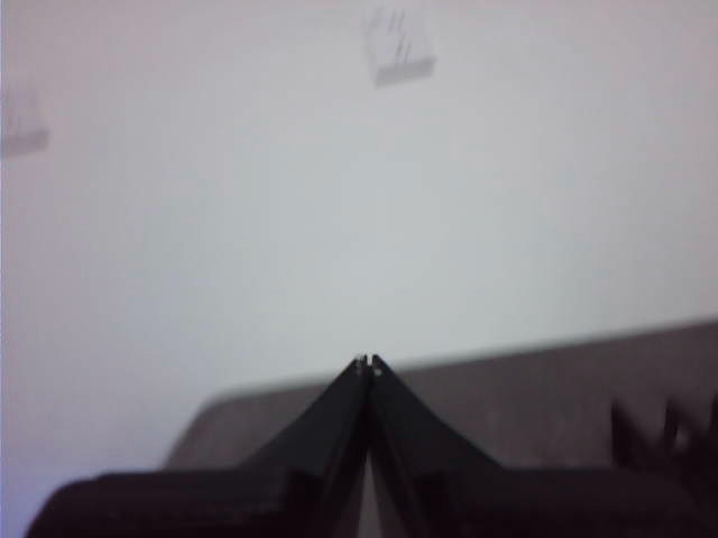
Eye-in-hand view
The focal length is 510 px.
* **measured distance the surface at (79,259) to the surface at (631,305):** 34.0 in
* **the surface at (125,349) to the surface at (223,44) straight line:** 19.2 in
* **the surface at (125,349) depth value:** 31.7 in
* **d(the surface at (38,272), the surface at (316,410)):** 33.2 in
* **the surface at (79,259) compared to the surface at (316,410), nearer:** The surface at (316,410)
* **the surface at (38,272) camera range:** 30.8 in
